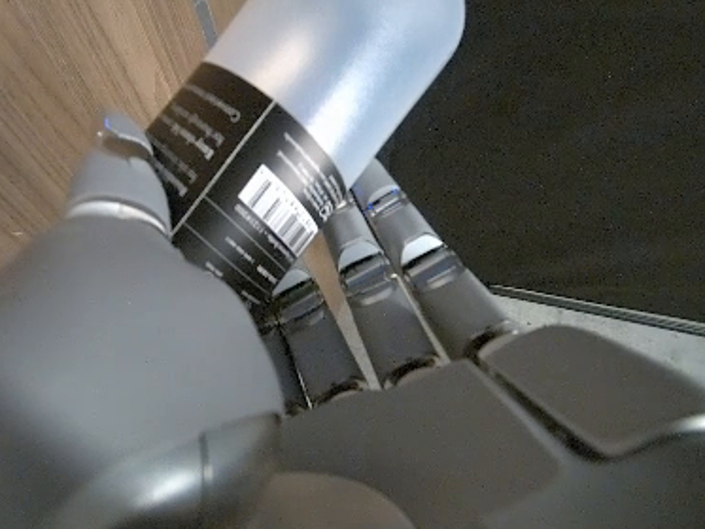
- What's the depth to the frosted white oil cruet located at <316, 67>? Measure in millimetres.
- It's about 102 millimetres away.
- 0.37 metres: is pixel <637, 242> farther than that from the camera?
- yes
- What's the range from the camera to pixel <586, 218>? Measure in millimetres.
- Its depth is about 813 millimetres.
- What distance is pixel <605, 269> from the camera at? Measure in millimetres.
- Estimated at 905 millimetres.
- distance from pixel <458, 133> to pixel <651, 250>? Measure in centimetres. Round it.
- Looks like 40 centimetres.
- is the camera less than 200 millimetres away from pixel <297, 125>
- yes
